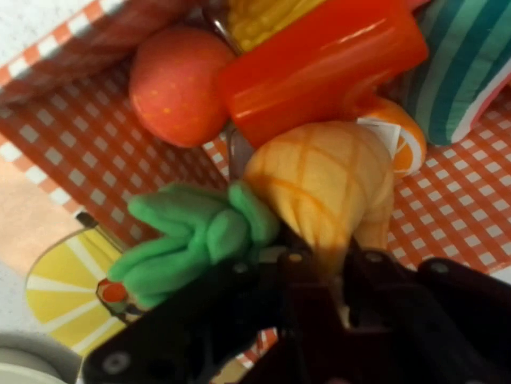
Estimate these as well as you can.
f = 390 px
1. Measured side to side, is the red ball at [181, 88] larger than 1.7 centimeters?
Yes
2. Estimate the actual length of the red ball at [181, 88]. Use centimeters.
5.1 centimeters
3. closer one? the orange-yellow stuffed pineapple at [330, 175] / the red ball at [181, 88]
The orange-yellow stuffed pineapple
